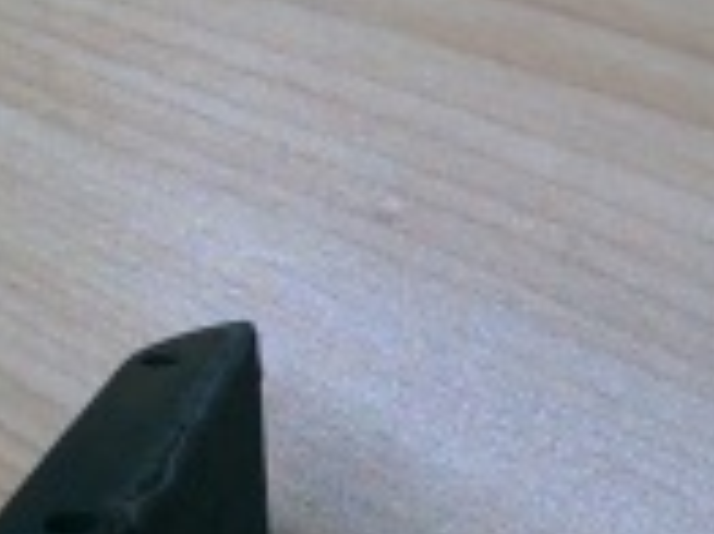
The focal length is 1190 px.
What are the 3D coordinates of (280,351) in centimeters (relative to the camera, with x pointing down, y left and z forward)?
(0.9, 0.7, 12.1)

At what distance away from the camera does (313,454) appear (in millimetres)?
114

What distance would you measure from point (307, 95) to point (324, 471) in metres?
0.047

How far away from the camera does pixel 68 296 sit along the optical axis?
127 millimetres

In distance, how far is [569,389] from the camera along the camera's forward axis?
0.115 m

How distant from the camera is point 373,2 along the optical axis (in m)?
0.147

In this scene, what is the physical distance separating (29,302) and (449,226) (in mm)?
44

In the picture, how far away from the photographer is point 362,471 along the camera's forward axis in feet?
0.370

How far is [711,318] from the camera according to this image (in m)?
0.118

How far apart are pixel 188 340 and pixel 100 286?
0.037 metres

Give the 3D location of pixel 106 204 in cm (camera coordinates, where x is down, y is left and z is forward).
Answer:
(-0.6, 2.7, 13.3)

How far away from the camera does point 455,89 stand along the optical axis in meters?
0.138

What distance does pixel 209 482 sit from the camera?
3.16 inches

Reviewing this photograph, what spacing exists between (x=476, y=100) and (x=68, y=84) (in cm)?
4.7

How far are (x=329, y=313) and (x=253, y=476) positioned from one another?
34 mm

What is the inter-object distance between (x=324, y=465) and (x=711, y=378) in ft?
0.129

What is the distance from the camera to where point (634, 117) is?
0.439ft

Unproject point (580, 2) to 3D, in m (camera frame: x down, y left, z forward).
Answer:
(-0.032, -0.027, 0.144)
